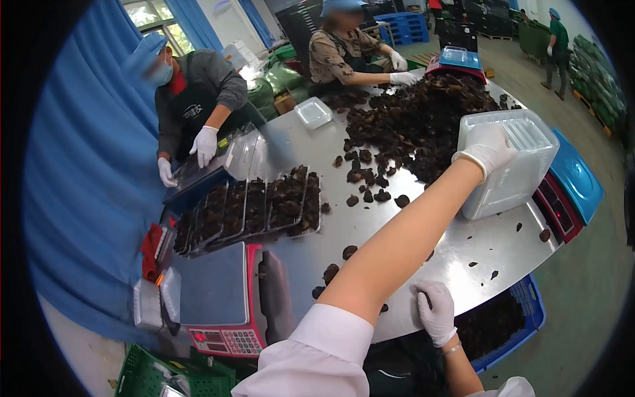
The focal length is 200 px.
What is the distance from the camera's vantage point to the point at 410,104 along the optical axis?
58.8cm

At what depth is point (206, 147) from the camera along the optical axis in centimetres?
68.4

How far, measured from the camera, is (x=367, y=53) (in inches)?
38.14

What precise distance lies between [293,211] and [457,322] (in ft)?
3.550

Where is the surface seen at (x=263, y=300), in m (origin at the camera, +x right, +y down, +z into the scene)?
(-0.188, 0.272, 0.488)

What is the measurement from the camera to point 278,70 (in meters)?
2.360

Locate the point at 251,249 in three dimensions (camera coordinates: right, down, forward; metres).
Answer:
(-0.221, 0.130, 0.512)

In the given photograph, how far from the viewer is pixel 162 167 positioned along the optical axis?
71.2 cm

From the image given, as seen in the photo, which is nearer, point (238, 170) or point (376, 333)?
point (376, 333)

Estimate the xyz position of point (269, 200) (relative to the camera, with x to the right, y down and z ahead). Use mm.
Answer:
(-200, -4, 630)

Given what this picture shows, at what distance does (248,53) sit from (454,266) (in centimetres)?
367.3

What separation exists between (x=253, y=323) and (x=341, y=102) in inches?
36.40

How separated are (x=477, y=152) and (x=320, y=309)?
261 millimetres

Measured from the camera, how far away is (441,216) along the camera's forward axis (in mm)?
201

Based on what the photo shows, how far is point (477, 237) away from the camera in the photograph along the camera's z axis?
0.396 meters

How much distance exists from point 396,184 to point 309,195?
0.838 ft

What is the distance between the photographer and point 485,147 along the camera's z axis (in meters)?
0.208

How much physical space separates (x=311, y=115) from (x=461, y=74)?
2.666 ft

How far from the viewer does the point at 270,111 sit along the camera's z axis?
2.076 meters
